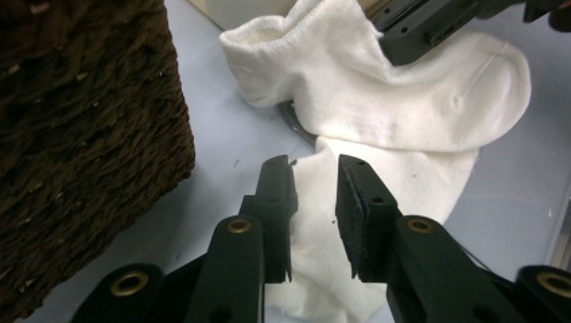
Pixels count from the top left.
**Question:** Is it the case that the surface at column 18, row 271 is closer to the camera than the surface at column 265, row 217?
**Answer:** No

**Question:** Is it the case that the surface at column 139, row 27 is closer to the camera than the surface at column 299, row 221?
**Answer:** Yes

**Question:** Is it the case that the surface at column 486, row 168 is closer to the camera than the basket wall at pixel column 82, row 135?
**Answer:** No

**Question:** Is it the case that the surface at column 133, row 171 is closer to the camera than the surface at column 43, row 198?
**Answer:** No

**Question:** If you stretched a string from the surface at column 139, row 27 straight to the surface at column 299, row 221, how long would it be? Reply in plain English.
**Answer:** Roughly 86 mm.

